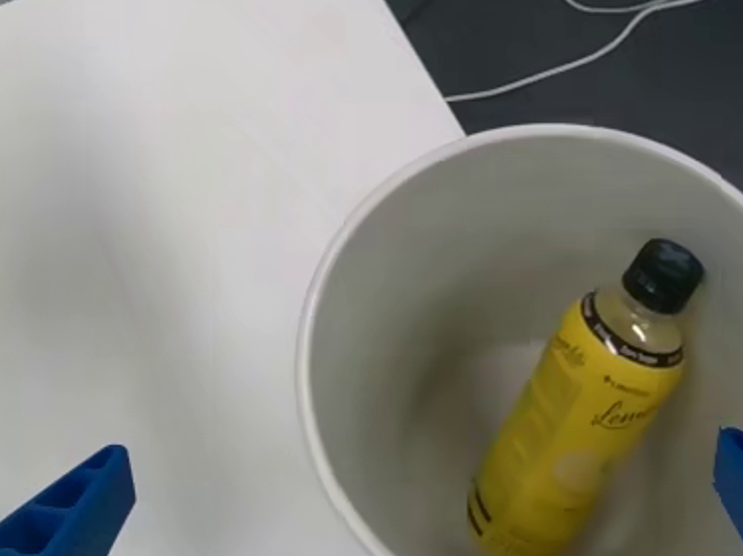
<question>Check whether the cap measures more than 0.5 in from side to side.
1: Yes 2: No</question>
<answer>1: Yes</answer>
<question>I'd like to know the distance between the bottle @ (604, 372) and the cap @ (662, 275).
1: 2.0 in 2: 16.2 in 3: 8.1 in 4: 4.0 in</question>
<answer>1: 2.0 in</answer>
